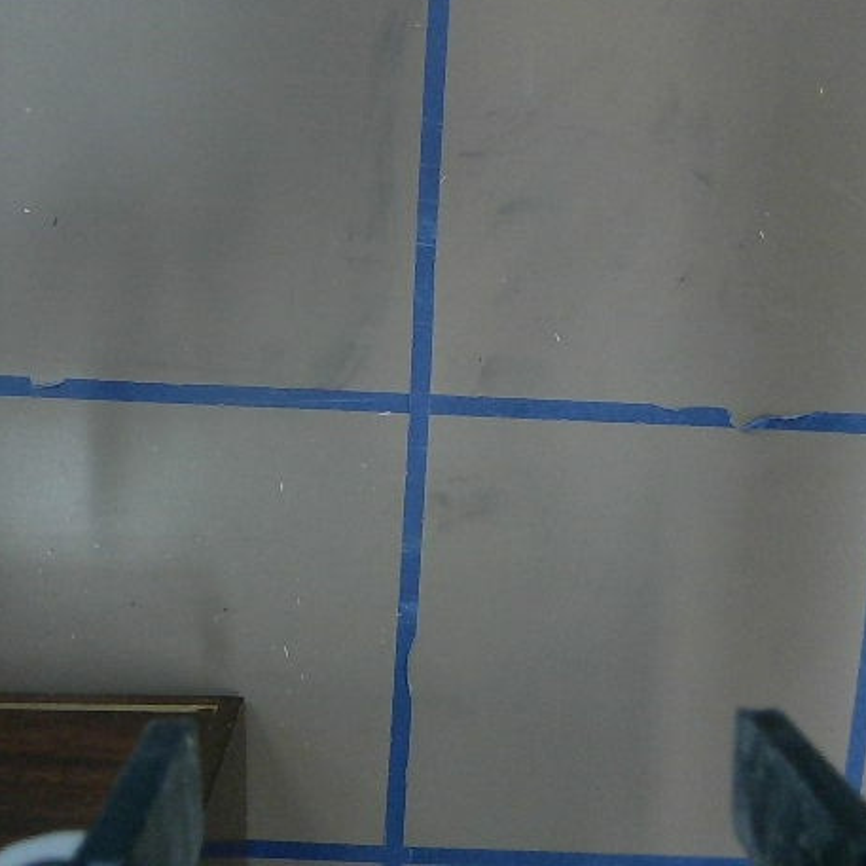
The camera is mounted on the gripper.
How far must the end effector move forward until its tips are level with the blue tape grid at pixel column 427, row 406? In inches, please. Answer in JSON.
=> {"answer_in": 10.9}
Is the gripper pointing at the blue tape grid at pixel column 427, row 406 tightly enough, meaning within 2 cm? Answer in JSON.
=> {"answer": false}
